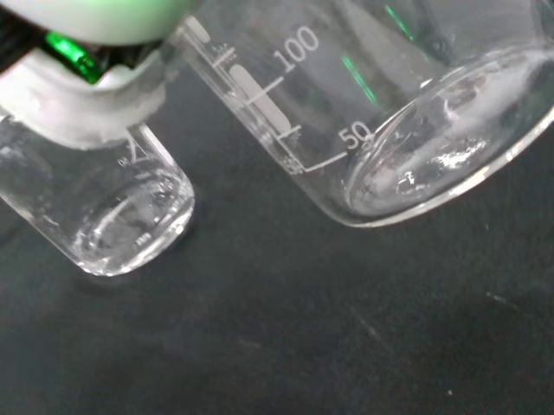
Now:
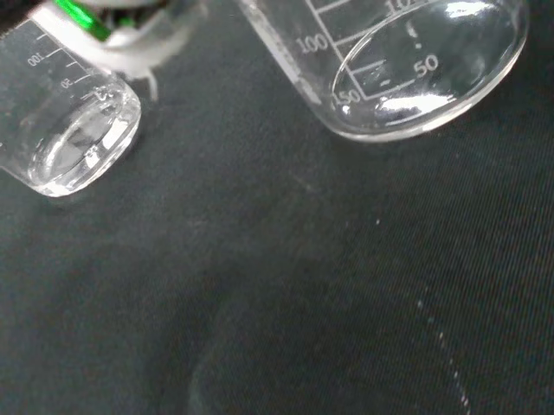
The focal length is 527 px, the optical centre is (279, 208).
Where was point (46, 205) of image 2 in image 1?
[85, 281]
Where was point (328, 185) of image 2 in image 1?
[394, 335]
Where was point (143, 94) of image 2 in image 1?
[197, 183]
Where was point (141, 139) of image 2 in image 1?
[192, 231]
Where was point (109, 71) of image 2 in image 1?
[169, 159]
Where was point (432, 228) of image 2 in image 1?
out of view
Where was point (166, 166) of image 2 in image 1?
[218, 268]
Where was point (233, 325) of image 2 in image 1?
out of view
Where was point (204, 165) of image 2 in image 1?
[259, 277]
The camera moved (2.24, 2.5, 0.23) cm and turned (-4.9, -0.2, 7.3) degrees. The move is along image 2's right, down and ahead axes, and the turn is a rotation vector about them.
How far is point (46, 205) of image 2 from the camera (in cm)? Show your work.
In image 1: (85, 281)
Lens distortion: small
Corrected for the turn = (85, 281) rotated by (4.9, 0.2, -7.3) degrees = (97, 259)
Disparity in y = 259 - 205 = 54 px
Pixels from centre = 259 - 208 = 51 px
Depth = (focal length * move down - pixels from centre * move ahead) / disparity = (527 * 2.5 - 51 * 0.23) / 54 = (1317.5 - 11.73) / 54 = 1305.77 / 54 = 24.2 cm
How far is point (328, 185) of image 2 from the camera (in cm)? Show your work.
In image 1: (394, 335)
Lens distortion: small
Corrected for the turn = (394, 335) rotated by (4.9, 0.2, -7.3) degrees = (406, 273)
Disparity in y = 273 - 185 = 88 px
Pixels from centre = 273 - 208 = 65 px
Depth = (focal length * move down - pixels from centre * move ahead) / disparity = (527 * 2.5 - 65 * 0.23) / 88 = (1317.5 - 14.95) / 88 = 1302.55 / 88 = 14.8 cm
